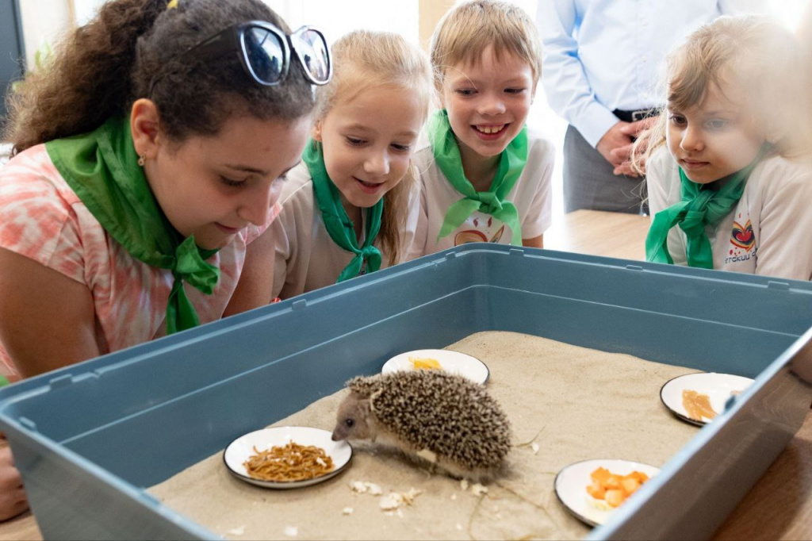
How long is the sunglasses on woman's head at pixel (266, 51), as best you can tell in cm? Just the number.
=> 14.7
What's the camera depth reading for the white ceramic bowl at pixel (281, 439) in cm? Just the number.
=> 114.1
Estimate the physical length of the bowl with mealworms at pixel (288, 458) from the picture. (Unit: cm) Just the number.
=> 12.3
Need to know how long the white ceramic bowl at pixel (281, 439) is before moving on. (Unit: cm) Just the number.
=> 12.7
